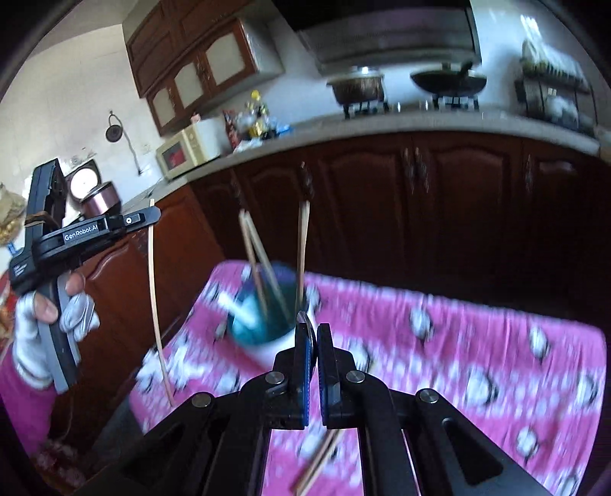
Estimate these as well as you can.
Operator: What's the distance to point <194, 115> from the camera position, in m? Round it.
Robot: 1.19 m
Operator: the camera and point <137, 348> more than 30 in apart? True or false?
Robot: true
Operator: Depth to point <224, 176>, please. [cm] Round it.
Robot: 106 cm
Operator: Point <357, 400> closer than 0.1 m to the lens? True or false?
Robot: true
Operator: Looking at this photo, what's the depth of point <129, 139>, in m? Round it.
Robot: 1.19 m
